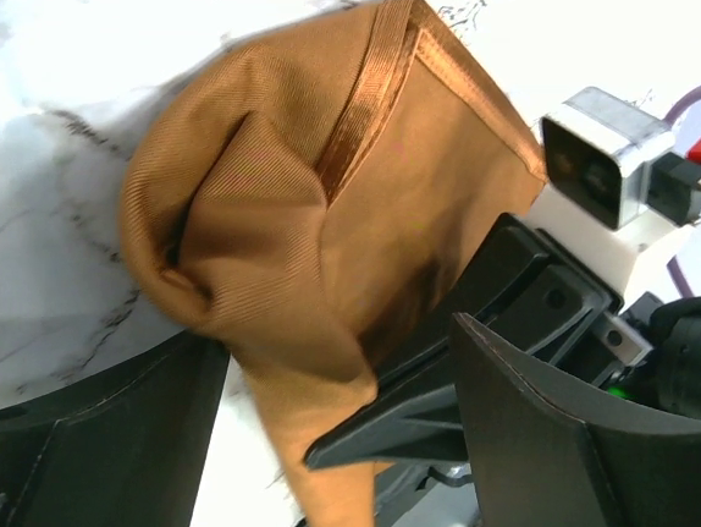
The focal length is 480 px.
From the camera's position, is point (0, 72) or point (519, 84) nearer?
point (0, 72)

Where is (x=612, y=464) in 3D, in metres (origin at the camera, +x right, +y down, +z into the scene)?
(0.031, 0.023, 0.055)

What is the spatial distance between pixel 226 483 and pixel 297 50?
0.17 meters

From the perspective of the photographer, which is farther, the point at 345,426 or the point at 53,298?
the point at 345,426

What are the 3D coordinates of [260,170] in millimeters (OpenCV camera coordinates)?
(-22, -23, 120)

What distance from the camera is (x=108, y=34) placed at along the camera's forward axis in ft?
0.30

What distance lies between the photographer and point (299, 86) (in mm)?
126

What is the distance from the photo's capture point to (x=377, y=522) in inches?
15.25

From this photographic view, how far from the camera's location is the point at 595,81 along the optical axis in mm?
275

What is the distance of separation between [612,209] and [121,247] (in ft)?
0.53

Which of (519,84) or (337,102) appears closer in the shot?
(337,102)

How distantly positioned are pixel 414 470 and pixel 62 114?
0.37 meters

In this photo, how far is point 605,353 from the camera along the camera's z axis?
0.18 m

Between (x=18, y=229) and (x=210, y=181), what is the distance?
41 millimetres

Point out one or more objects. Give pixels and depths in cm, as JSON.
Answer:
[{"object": "napkin", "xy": [331, 246], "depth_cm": 16.7}]

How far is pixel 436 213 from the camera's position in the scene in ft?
0.67

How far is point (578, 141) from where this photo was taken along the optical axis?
0.17m

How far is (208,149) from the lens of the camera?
4.55 inches
